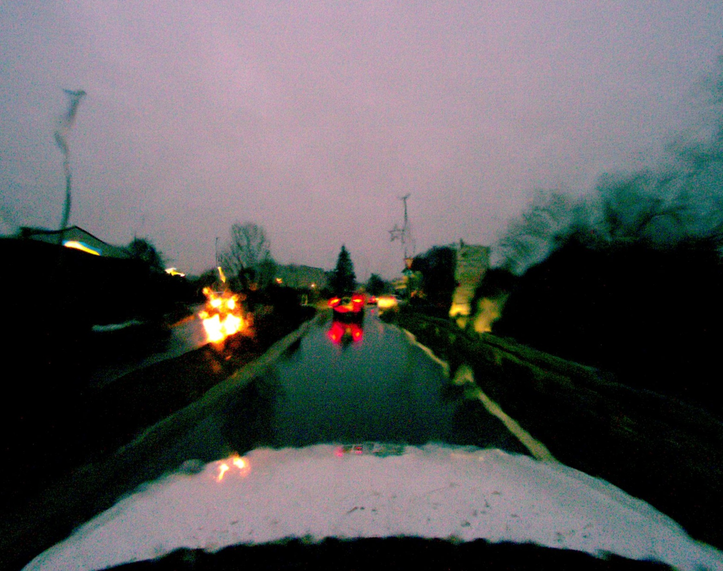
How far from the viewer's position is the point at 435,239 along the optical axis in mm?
27399

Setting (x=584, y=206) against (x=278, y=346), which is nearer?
(x=278, y=346)

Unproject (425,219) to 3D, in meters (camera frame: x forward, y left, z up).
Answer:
(27.29, -4.27, 4.34)

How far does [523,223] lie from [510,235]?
1197 millimetres

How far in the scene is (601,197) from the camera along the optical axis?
13633mm

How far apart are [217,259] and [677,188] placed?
11.1m

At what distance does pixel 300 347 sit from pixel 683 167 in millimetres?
15935

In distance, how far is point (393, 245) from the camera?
27.8m

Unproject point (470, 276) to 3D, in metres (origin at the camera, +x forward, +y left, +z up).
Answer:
(12.81, -3.41, 0.26)

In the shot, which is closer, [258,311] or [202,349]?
[202,349]

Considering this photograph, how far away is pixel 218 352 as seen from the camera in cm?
939

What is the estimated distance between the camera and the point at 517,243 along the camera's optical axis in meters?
15.7

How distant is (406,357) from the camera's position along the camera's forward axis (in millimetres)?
27732

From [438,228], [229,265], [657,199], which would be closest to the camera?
[657,199]

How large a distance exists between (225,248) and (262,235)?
1.10 meters

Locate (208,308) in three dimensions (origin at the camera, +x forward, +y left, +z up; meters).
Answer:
(27.89, 10.50, -1.59)

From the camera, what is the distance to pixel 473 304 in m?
12.8

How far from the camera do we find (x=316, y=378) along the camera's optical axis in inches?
285

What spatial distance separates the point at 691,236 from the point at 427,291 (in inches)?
777

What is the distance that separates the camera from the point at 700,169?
740 centimetres

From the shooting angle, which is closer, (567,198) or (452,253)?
(452,253)

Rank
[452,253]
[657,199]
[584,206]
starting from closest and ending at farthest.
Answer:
[657,199]
[452,253]
[584,206]

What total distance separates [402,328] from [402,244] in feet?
40.1
